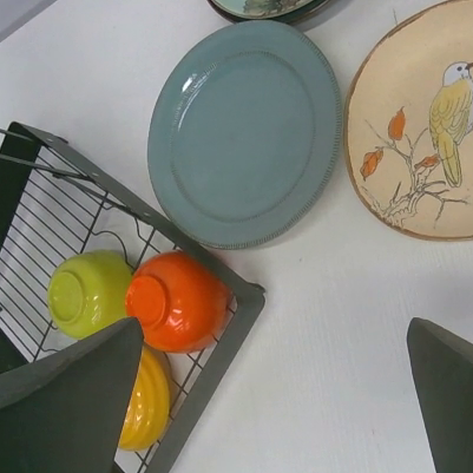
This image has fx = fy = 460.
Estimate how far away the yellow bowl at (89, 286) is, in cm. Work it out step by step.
Real size ≈ 10.1 cm
Edges: (50, 311), (131, 271)
Size in the image = sqrt((131 - 50)^2 + (311 - 271)^2) = 90 px
Distance = focal length * real size / size in the image = 460 * 10.1 / 90 = 51.6 cm
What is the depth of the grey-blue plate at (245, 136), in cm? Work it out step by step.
Real size ≈ 21.7 cm
Edges: (244, 23), (244, 247)
Size in the image = 247 - 23 = 224 px
Distance = focal length * real size / size in the image = 460 * 21.7 / 224 = 44.6 cm
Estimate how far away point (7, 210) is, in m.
0.63
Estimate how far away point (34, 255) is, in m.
0.62
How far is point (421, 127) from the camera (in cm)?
39.8
